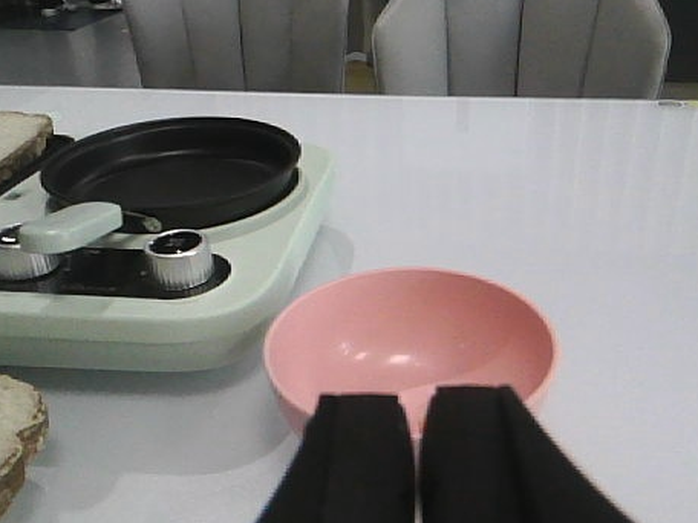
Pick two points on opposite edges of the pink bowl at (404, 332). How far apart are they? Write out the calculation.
True size ≈ 13.0 cm
Edges: (265, 353), (557, 353)
Size in the image = 557 − 265 = 292 px
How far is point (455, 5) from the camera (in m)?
1.287
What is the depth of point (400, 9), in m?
1.247
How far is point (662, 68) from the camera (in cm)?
115.5
